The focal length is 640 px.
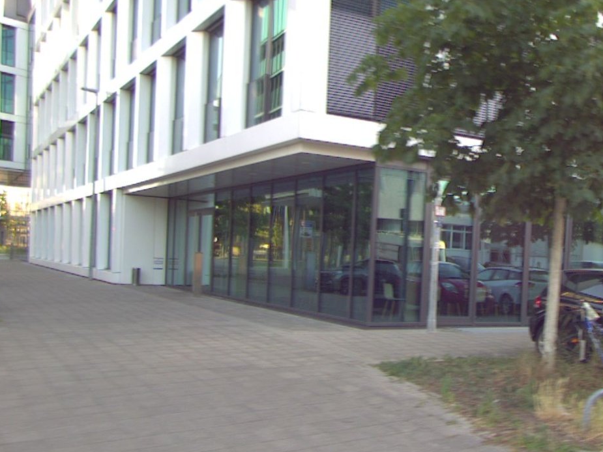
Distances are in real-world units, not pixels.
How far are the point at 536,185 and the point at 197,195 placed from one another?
771 inches

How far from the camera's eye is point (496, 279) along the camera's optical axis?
19.0m

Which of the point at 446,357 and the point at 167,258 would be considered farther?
the point at 167,258

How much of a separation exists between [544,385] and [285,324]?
241 inches

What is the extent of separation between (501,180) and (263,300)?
10842 mm

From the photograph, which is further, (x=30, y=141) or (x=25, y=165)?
(x=25, y=165)

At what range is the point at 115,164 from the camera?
24.2m

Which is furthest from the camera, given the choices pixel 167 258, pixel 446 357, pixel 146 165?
pixel 167 258

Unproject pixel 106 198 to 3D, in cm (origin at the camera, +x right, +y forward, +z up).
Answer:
(-755, 2670, 100)

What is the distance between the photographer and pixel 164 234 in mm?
24707

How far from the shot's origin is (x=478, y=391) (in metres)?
6.53

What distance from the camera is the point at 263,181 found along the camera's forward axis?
1889 centimetres

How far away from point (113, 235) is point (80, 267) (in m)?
5.76

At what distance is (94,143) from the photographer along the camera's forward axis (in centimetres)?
2915

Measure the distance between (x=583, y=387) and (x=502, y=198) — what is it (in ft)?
7.26

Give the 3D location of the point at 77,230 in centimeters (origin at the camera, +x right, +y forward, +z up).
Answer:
(-1021, 3139, -30)

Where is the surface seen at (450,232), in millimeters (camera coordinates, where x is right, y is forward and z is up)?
(9846, 41726, -371)

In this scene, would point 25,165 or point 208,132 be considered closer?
point 208,132

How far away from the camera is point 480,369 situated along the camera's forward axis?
773cm

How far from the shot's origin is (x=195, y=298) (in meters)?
16.7

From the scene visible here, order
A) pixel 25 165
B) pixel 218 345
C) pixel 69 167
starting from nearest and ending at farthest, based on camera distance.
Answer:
1. pixel 218 345
2. pixel 69 167
3. pixel 25 165

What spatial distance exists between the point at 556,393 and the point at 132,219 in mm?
20062

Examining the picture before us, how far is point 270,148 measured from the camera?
42.9 ft
